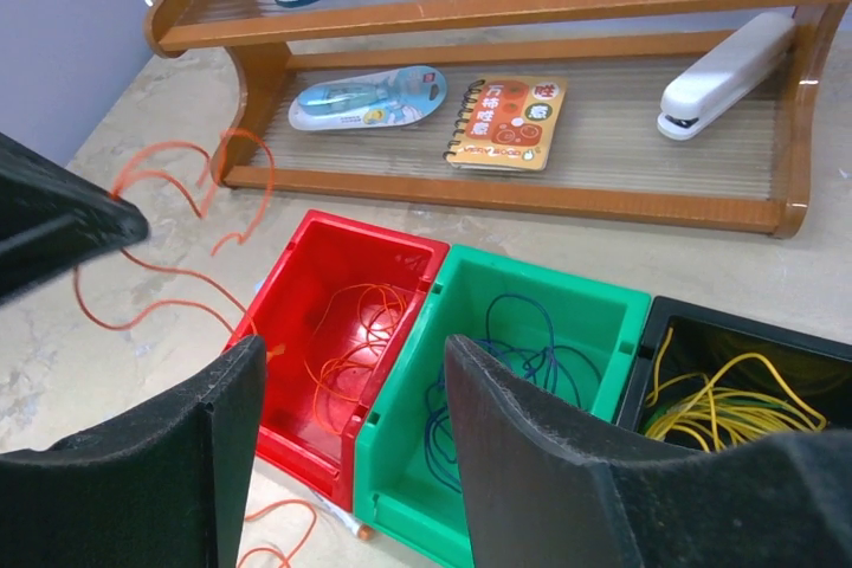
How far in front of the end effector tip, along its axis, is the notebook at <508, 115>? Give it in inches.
Roughly 12.3 inches.

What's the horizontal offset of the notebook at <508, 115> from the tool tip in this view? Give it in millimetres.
Should be 129 millimetres right.

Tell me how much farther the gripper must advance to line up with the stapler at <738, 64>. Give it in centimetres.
Approx. 26.4 centimetres.

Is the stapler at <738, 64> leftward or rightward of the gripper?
Confirmed: right.

